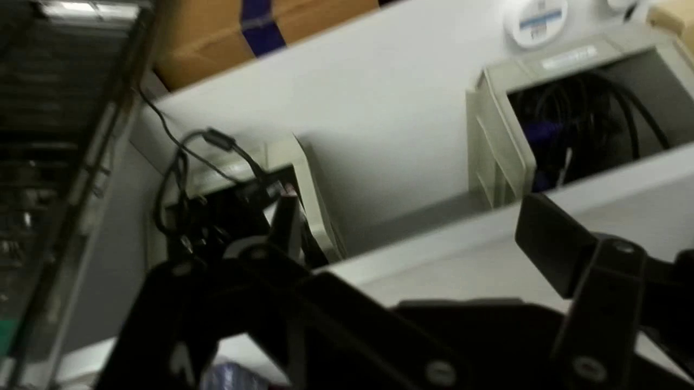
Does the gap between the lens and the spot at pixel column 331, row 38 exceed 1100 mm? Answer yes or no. No.
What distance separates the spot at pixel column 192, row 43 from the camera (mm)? 566 mm.
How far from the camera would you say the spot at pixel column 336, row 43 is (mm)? 483 mm.
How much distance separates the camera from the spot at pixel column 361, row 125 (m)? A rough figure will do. 0.56 m.
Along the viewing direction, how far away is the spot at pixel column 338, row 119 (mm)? 550 mm.
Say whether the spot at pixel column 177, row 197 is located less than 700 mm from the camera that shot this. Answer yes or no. Yes.
